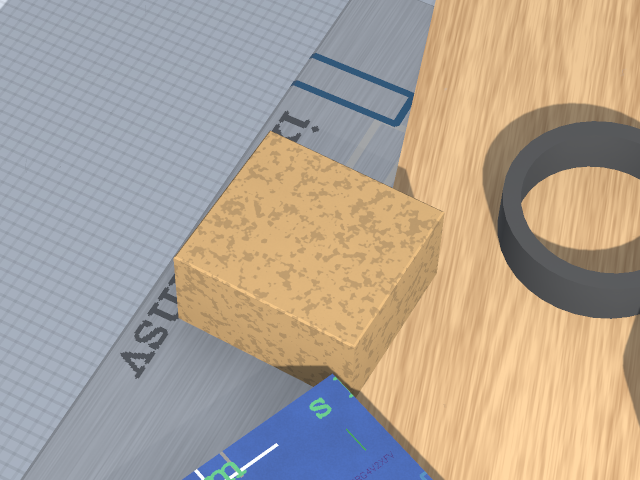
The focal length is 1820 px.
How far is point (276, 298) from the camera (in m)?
0.749
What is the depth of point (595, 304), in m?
0.796
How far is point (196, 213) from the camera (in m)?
1.636
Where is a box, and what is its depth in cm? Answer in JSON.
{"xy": [308, 264], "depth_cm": 75.9}
